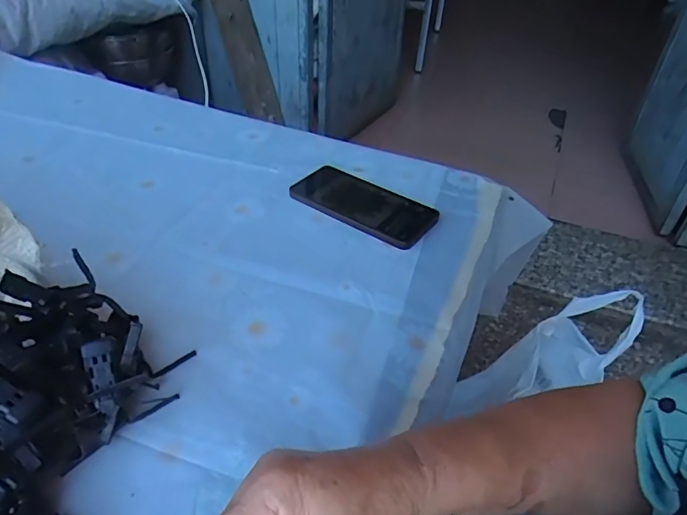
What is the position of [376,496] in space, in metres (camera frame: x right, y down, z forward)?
(0.016, 0.113, 0.227)

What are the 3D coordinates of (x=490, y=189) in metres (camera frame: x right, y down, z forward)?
(0.180, -0.083, 0.587)

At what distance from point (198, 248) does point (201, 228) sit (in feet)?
0.11

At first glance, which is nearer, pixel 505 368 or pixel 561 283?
pixel 505 368

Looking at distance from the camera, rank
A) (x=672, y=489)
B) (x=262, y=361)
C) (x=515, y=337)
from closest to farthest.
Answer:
(x=672, y=489) → (x=262, y=361) → (x=515, y=337)

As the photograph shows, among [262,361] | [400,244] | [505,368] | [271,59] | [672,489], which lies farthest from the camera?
[271,59]

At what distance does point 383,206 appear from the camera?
54.9cm

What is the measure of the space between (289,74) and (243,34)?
16.4cm

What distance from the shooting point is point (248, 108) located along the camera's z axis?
4.699 ft

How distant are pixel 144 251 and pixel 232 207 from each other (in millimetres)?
112

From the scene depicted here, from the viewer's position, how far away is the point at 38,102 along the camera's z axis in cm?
73.4

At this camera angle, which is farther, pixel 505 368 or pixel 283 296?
pixel 505 368

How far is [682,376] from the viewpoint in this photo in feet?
0.92

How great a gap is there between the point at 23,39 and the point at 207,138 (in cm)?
68.7

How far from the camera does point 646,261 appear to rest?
1.21 meters

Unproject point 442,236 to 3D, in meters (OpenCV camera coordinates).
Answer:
(0.105, -0.022, 0.507)

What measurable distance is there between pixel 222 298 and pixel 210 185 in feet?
0.65

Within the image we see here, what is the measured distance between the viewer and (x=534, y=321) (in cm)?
109.0

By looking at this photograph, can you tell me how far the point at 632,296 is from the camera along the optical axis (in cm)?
75.7

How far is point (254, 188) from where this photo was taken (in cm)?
57.5

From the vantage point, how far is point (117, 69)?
1344mm

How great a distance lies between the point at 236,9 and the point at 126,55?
0.34 meters

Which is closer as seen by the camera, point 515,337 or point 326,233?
point 326,233
